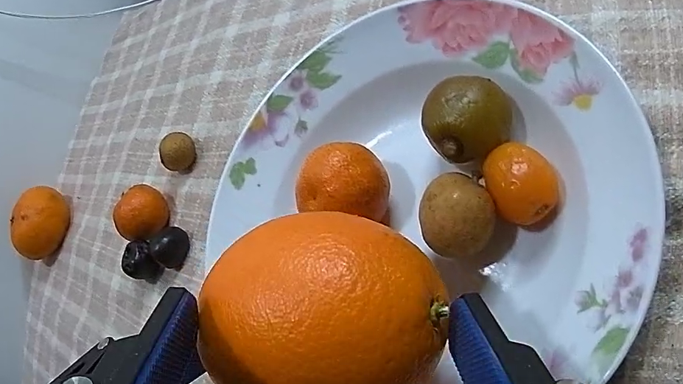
**Question:** Sweeping the large orange at 321,309 away from the small brown fruit at 456,210 means moving it which way in the image, left or right?
(A) right (B) left
**Answer:** (B) left

**Question:** If the white floral plate at 571,287 were slid straight up to the top edge of the photo, would it still be in the right half?
(A) yes (B) no
**Answer:** (A) yes

**Question:** Suppose a fan blew on the white floral plate at 571,287 from the side that faces the centre of the picture. Which way would it get pushed, left or right?
(A) left (B) right
**Answer:** (B) right

**Question:** If the large orange at 321,309 and the small brown fruit at 456,210 were packed in a box in reverse order from how the photo shows them, which side would the large orange at 321,309 be on, left or right?
(A) right (B) left
**Answer:** (A) right

